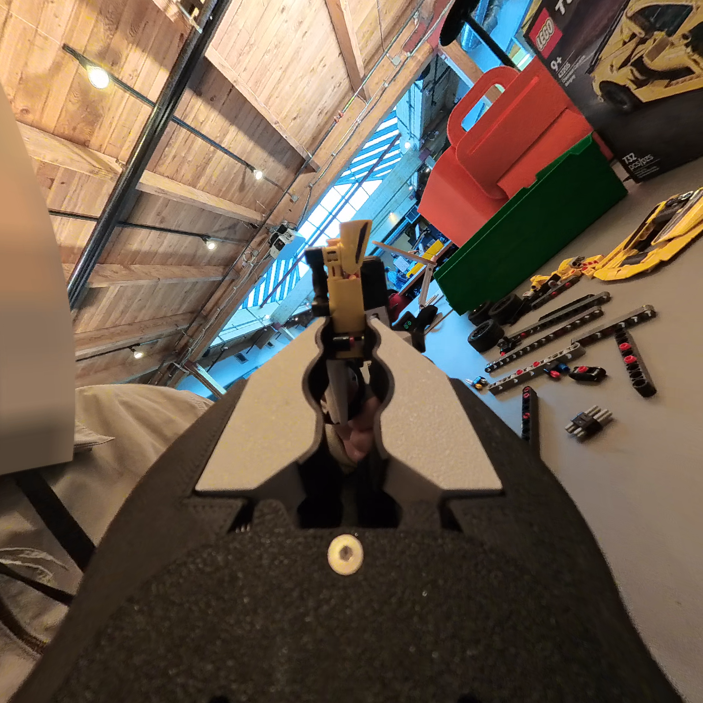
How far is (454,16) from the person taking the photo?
2.13 meters

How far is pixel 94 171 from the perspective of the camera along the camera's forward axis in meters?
2.33

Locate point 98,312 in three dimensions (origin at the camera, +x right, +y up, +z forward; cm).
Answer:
(-319.7, 49.7, 372.4)

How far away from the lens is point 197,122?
3004 mm

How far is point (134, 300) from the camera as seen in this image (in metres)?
4.09

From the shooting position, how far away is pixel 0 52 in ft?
5.68

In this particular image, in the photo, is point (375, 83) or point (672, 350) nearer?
point (672, 350)

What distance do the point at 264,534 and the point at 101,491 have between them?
0.34 metres

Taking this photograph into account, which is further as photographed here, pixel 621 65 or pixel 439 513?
pixel 621 65

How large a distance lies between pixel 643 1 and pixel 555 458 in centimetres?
44.2

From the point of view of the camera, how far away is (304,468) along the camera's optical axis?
6.9 cm

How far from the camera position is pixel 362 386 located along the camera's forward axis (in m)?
0.24

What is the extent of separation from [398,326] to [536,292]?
1.927 ft

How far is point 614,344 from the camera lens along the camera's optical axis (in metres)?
0.22

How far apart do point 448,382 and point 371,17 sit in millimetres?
5466

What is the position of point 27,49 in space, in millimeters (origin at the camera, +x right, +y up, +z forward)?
(-1977, 1841, 1798)

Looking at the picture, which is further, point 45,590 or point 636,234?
point 636,234
